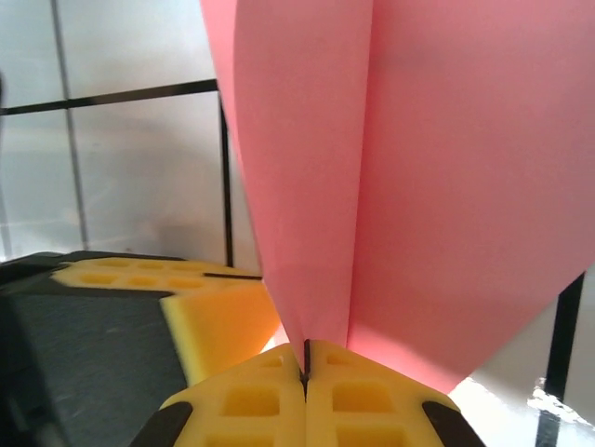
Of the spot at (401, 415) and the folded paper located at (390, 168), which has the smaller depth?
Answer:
spot at (401, 415)
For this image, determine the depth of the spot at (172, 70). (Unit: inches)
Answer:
5.2
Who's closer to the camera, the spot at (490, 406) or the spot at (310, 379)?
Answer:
spot at (310, 379)
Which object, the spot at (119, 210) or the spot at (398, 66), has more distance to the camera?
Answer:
spot at (119, 210)
